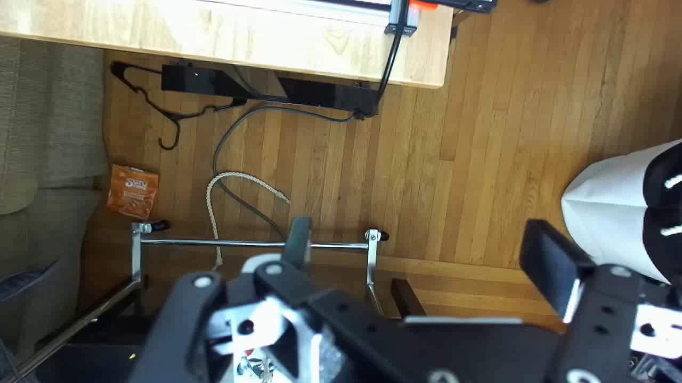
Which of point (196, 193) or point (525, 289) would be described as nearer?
point (196, 193)

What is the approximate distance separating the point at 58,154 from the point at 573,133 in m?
1.535

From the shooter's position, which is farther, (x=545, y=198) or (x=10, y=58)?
(x=545, y=198)

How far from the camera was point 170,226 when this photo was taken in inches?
49.25

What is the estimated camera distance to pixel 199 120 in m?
1.218

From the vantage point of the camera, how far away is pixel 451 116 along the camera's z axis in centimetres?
128.0

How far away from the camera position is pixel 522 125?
4.284 feet

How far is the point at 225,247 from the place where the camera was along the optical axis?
1.275 meters

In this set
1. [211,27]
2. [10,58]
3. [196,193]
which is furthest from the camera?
[196,193]

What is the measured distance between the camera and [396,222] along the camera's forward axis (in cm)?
130.9

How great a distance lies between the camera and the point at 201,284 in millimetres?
105

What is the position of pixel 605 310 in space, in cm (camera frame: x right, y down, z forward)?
(6.1, 2.8, 9.2)

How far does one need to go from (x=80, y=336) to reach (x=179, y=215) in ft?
1.521

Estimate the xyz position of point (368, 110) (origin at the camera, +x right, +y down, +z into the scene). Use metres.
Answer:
(0.072, -0.239, 1.137)

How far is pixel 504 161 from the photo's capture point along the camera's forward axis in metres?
1.315

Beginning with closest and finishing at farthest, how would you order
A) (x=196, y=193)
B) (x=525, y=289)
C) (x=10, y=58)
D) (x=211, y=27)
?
1. (x=211, y=27)
2. (x=10, y=58)
3. (x=196, y=193)
4. (x=525, y=289)

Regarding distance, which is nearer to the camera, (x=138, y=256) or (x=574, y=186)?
(x=138, y=256)

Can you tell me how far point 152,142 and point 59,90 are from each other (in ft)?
0.937

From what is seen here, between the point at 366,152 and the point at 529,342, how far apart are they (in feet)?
3.917

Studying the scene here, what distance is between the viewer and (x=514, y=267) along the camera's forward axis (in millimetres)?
1365

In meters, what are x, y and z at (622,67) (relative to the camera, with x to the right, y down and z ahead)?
(0.934, -0.422, 1.311)

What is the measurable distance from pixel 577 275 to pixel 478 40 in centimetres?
129.3
